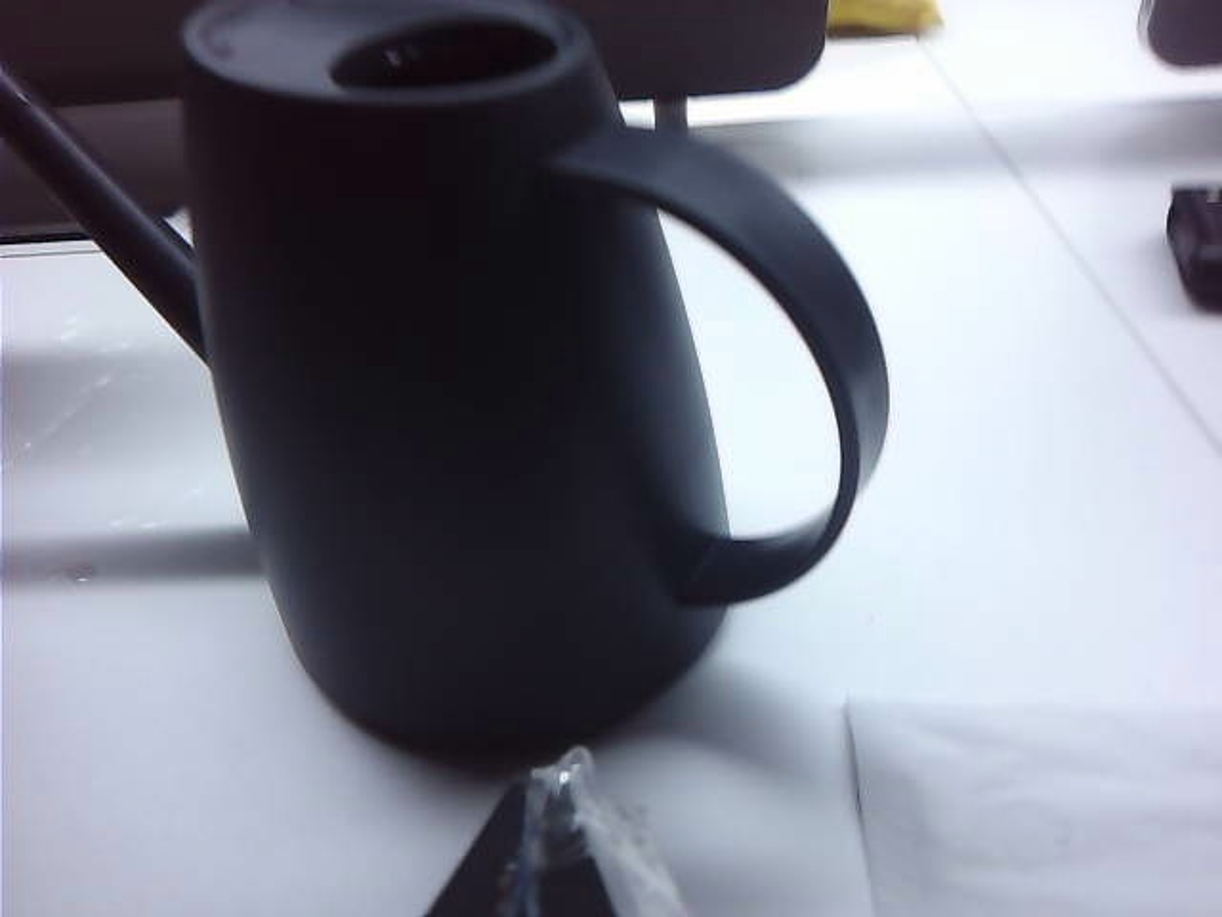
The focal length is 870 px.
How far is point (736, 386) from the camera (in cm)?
36.2
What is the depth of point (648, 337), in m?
0.197
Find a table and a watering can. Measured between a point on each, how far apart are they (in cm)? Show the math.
Table: pixel (1030, 554), depth ≈ 27.5 cm
Watering can: pixel (447, 365), depth ≈ 17.7 cm
Gap across the image ≈ 17.2 cm
Depth gap = 27.5 − 17.7 = 9.8 cm
Total distance = √(gap across the image² + depth gap²) = √(17.2² + 9.8²) = 19.8 cm
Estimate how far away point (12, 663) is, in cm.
27.6
